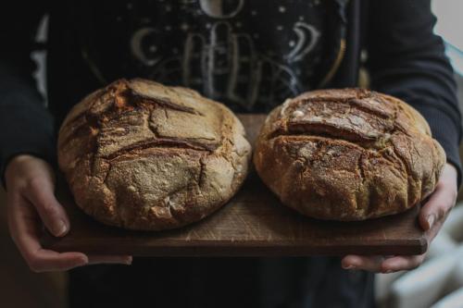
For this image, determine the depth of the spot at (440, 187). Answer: 95.4 centimetres
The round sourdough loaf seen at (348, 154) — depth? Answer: 89.5 centimetres
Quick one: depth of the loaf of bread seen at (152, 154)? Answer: 89.6 centimetres
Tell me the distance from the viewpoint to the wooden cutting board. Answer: 91.0 centimetres
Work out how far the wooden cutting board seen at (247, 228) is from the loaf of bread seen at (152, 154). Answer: 13.9 centimetres
